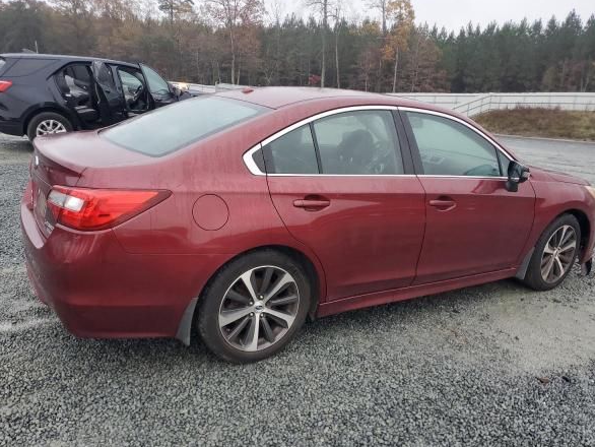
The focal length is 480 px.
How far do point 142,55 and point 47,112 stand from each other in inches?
2242

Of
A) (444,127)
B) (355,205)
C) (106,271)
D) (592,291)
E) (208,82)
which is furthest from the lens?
(208,82)

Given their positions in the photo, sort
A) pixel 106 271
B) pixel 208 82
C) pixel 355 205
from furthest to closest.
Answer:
pixel 208 82, pixel 355 205, pixel 106 271

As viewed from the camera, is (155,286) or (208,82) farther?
(208,82)

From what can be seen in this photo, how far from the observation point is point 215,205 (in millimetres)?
2448

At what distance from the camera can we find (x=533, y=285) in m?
4.05

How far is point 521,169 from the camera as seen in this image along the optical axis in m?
3.56

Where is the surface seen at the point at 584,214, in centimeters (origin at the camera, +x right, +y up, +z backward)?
(251, 8, -414)

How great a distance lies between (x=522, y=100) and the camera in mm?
29132

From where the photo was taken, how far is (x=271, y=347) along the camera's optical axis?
2830mm

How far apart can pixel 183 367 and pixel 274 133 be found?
1429mm

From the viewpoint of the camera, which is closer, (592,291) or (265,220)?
(265,220)

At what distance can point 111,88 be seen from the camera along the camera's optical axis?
854cm

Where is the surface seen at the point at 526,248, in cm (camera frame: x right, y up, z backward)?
(186, -20, -384)

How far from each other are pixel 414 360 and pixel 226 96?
2174 millimetres

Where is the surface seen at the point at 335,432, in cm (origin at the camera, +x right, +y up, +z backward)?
(18, -100, -228)

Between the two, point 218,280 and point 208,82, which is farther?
point 208,82

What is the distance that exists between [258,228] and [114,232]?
71 cm

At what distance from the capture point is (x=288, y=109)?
9.34 ft

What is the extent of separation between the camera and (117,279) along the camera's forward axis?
232 cm

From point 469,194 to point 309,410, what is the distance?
186 cm

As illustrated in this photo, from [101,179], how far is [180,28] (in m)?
61.4

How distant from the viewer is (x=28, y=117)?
8072 mm
